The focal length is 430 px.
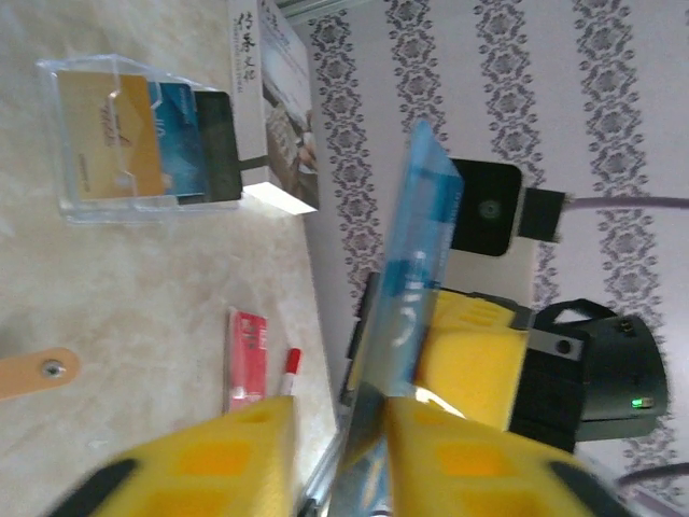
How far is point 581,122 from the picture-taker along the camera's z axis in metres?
0.617

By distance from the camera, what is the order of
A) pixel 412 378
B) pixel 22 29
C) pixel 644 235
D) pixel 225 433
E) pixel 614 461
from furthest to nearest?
pixel 614 461
pixel 644 235
pixel 22 29
pixel 412 378
pixel 225 433

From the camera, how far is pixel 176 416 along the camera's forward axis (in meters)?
0.351

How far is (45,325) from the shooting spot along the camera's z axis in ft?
0.833

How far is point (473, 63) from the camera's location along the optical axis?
65.7 centimetres

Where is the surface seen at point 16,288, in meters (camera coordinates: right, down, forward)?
(-0.184, 0.015, 0.241)

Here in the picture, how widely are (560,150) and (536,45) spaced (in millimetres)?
160

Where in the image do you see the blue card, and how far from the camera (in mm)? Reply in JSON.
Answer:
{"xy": [415, 260], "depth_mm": 94}

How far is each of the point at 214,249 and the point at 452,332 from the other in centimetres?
35.7

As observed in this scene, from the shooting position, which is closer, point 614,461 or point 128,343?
point 128,343

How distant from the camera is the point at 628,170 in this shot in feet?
1.982

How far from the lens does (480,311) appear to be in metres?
0.146

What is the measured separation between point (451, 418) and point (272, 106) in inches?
20.14

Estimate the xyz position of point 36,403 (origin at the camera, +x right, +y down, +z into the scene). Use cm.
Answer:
(-17.5, 8.2, 24.2)

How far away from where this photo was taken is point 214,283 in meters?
0.428

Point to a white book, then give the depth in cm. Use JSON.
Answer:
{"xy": [275, 97], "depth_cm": 53.5}

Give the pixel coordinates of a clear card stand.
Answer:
[141,141]

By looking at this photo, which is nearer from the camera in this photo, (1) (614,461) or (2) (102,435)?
(2) (102,435)

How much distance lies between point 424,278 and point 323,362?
61.3cm

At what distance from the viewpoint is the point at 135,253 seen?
330mm
